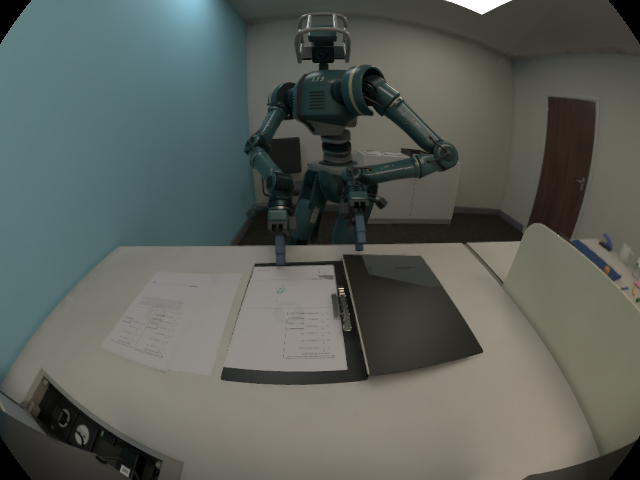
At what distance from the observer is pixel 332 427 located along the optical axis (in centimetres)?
23.8

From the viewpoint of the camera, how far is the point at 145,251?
2.169 ft

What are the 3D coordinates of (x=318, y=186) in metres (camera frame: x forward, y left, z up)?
(1.020, 0.007, 0.246)

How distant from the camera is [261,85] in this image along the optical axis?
86.52 inches

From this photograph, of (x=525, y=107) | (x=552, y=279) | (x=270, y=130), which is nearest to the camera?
(x=552, y=279)

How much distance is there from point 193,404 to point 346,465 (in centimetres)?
24.3

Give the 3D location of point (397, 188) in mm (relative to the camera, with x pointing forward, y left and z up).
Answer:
(2352, -855, 568)

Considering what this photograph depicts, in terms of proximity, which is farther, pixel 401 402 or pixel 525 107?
pixel 525 107

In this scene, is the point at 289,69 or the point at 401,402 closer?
the point at 401,402

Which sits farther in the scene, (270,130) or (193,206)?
(193,206)

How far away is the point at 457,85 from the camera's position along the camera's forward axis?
2.087m

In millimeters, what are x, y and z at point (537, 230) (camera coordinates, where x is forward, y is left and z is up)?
(345, -494, 22)

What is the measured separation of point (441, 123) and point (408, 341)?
2.987 meters

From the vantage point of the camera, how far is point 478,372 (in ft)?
0.917

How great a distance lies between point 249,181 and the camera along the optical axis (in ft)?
8.537

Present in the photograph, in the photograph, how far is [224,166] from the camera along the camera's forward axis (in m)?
1.854

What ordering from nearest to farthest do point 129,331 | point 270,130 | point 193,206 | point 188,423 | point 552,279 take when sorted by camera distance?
point 188,423, point 552,279, point 129,331, point 270,130, point 193,206

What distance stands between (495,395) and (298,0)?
9.866 ft

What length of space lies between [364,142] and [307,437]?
2.797m

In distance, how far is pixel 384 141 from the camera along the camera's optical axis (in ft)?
8.304

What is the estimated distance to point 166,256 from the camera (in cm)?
63.3

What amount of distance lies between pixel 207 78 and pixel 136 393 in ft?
6.387

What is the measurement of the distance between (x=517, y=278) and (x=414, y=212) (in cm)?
220.3
